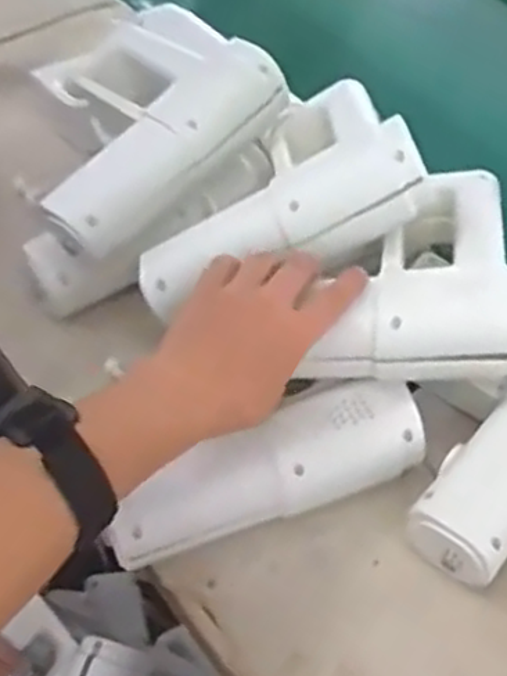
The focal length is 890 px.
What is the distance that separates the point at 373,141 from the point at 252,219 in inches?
3.79

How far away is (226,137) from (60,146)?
10.26 inches

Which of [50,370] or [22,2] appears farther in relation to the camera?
[22,2]

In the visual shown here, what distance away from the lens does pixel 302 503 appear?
56.1 centimetres

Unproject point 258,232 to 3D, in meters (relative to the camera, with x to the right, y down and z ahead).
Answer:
(0.004, -0.071, 0.606)

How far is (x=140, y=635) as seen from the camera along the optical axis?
3.533 feet

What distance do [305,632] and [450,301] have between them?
0.226 meters

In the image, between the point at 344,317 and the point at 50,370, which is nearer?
the point at 344,317

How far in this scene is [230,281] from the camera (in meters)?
0.548

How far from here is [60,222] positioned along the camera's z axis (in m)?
0.651

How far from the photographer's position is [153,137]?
26.57 inches

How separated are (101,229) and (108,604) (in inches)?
24.11

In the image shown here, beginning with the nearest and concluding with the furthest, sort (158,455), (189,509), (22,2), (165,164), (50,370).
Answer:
(158,455)
(189,509)
(165,164)
(50,370)
(22,2)

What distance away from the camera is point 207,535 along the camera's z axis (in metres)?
0.554

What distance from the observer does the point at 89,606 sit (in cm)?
110.6

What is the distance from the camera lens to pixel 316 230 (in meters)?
0.594

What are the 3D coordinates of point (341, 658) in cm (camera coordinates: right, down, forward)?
(5.3, 19.2, 51.9)

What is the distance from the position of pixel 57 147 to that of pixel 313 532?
0.490 m

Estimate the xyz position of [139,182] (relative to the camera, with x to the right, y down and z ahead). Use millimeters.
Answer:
(-81, -112, 660)

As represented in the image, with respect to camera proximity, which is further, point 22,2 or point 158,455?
point 22,2

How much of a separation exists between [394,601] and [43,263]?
1.194 ft

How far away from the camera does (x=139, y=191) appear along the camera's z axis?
65.7 centimetres

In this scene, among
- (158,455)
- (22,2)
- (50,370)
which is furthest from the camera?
(22,2)
